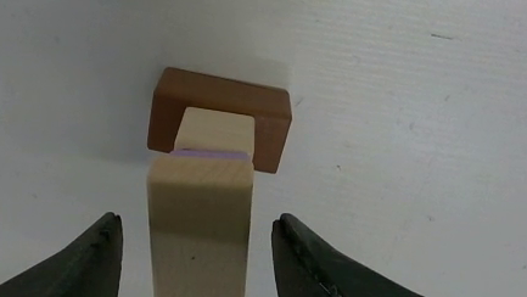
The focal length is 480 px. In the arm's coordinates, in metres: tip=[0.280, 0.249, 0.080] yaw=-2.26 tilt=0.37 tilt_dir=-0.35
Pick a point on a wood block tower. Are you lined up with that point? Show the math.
Wood block tower: pixel (197, 184)
Going straight down, the gripper lands at: (196, 222)
Offset right in the image: about 0.002 m
Offset up in the image: about 0.017 m
Image right, in the arm's axes = (cos(yaw), sin(yaw)) = (cos(-2.26), sin(-2.26)) = (-0.636, -0.772)
Image up, in the arm's axes = (-sin(yaw), cos(yaw)) = (0.772, -0.636)
Move = offset right * image right + offset up * image up = 0.002 * (-0.636, -0.772) + 0.017 * (0.772, -0.636) = (0.012, -0.012) m
Goal = tip + move = (0.280, 0.249) + (0.012, -0.012) = (0.292, 0.237) m
Distance to move = sqrt(0.012^2 + (-0.012)^2) = 0.017 m
Lined up (within 0.02 m)? 0.017 < 0.02, so yes
